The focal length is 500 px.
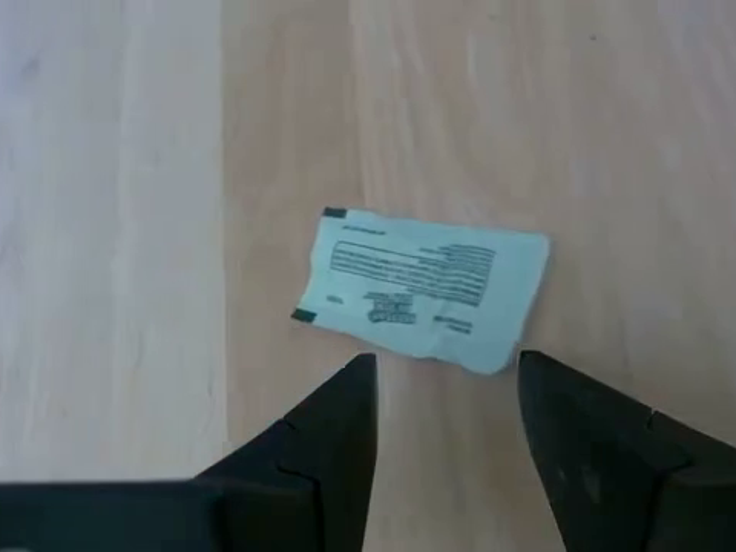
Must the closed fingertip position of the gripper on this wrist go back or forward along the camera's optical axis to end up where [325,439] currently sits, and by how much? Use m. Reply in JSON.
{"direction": "back", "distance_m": 0.041}

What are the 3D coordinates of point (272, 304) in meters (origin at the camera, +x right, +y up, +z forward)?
(-0.027, -0.008, 0.144)

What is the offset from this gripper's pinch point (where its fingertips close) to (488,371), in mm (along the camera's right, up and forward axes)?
(11, -2, 5)

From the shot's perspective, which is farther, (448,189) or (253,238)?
(253,238)

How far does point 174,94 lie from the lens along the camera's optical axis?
180 mm

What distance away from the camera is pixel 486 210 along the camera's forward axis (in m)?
0.122

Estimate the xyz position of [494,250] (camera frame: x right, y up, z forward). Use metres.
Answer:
(0.031, 0.006, 0.119)

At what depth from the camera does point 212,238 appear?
0.519 feet

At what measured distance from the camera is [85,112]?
19.9 centimetres

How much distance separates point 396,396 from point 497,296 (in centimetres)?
3.5

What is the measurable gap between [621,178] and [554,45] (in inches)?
1.58

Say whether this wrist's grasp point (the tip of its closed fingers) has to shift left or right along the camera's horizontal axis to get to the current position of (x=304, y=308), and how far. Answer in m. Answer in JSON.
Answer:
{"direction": "left", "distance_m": 0.034}

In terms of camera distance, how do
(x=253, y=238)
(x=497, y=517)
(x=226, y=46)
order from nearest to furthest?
1. (x=497, y=517)
2. (x=253, y=238)
3. (x=226, y=46)

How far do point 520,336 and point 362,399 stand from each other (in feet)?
0.151

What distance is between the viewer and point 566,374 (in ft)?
0.290

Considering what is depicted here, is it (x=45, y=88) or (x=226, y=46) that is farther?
(x=45, y=88)

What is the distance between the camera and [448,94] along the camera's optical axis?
0.133m

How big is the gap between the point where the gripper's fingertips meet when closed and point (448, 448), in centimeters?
2.1

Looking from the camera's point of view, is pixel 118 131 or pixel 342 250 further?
pixel 118 131

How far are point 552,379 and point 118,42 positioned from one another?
204 millimetres

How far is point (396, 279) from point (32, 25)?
0.215 meters

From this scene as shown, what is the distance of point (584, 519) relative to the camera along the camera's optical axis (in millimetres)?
74

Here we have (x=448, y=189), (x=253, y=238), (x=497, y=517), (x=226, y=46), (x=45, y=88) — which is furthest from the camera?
(x=45, y=88)

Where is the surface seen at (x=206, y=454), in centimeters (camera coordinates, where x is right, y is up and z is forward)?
(-4.6, -5.1, 14.3)

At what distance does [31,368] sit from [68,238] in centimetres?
4.8

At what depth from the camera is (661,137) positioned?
108 mm

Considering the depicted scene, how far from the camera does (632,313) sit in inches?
4.07
